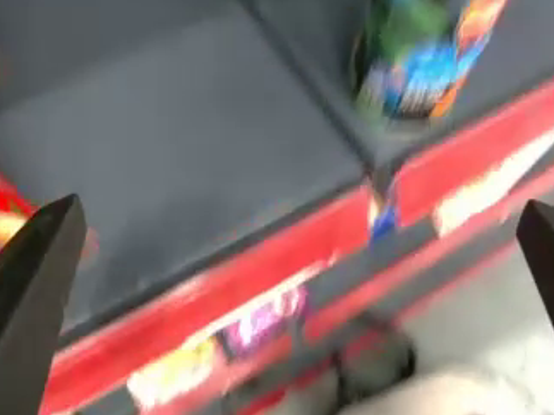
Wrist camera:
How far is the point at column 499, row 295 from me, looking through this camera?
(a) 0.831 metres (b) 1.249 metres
(b)

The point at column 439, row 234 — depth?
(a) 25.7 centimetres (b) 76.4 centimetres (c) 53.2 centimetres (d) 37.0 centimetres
(b)

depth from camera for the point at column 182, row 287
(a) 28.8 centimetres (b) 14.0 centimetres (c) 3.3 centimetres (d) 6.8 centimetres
(a)

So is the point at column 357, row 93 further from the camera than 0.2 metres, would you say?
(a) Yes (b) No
(a)

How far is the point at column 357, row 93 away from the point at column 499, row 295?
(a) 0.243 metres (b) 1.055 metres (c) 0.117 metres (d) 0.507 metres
(b)

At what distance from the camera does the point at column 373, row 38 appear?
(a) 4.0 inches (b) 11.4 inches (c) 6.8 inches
(b)

